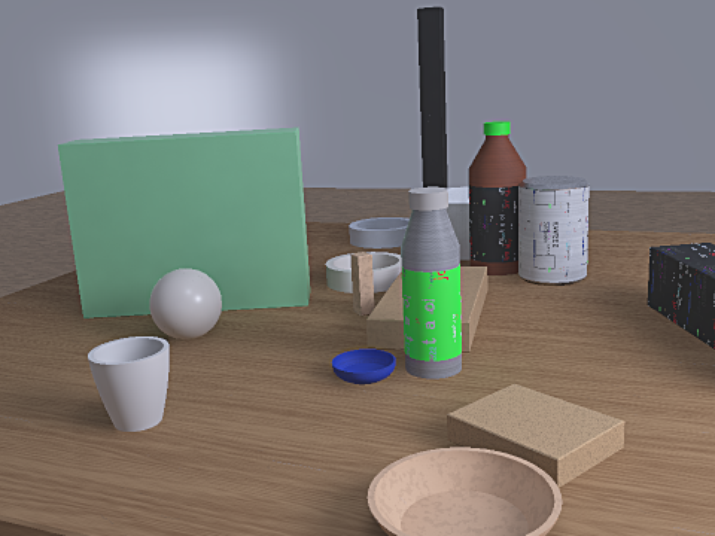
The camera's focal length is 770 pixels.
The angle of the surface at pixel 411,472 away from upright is 33°.
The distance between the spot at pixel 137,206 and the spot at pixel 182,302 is 0.144 metres.
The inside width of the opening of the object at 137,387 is 0.048 metres.
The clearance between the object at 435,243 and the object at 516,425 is 0.073 metres.
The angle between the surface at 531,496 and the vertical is 39°.
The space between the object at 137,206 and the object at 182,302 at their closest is 0.045 metres.
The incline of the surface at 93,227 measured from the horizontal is 90°.
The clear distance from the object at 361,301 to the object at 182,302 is 0.131 metres.
